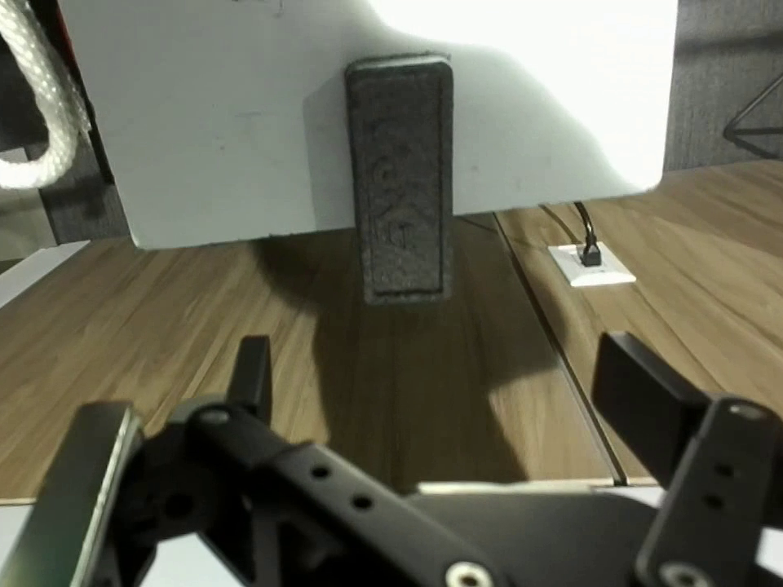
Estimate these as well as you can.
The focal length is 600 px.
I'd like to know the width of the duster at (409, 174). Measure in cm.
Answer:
5.0 centimeters.
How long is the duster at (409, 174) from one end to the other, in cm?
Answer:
13.0 centimeters.
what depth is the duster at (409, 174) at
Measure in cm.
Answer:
30.4 centimeters.
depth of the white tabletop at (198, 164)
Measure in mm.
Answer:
337 millimeters.
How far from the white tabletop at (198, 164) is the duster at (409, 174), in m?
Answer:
0.120 meters.
